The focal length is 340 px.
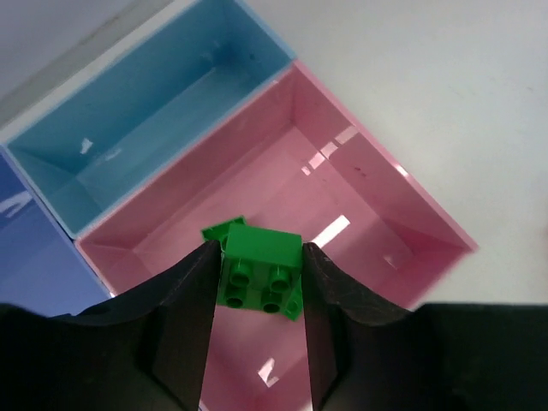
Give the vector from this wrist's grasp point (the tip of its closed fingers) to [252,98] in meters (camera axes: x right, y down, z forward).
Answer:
(-0.005, -0.083, 0.046)

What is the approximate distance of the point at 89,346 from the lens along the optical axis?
0.158ft

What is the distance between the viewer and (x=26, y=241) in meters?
0.250

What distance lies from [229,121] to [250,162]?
0.067m

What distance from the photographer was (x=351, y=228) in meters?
0.251

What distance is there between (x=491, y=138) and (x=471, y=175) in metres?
0.036

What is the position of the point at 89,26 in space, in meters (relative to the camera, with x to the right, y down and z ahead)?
(-0.159, -0.162, 0.290)

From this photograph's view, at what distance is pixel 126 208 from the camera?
0.189 meters

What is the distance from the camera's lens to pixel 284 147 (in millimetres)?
261

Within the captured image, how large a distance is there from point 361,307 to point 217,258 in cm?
7.3

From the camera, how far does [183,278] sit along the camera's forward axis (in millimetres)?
98

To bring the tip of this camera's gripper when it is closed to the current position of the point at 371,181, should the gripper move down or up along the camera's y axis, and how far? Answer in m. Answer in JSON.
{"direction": "up", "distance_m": 0.037}

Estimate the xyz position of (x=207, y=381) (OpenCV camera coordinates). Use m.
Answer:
(-0.037, 0.099, 0.192)

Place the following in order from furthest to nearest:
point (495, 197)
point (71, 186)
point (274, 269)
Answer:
point (495, 197) > point (71, 186) > point (274, 269)

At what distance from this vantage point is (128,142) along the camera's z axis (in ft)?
0.853

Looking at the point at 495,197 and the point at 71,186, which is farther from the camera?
the point at 495,197

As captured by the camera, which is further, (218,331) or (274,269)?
(218,331)

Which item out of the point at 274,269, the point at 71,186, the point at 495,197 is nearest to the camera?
the point at 274,269

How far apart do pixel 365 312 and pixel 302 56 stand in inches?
9.93

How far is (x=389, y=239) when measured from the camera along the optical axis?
25.0 centimetres

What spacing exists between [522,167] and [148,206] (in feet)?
0.923

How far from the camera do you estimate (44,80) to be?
11.25 inches

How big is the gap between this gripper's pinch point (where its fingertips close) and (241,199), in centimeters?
10.9

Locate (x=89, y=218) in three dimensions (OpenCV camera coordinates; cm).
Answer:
(-11.9, 0.5, 21.8)

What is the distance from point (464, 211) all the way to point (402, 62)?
0.429ft

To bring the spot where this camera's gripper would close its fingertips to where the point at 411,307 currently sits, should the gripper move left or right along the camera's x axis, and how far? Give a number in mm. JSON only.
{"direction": "right", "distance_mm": 83}

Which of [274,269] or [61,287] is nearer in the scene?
[274,269]
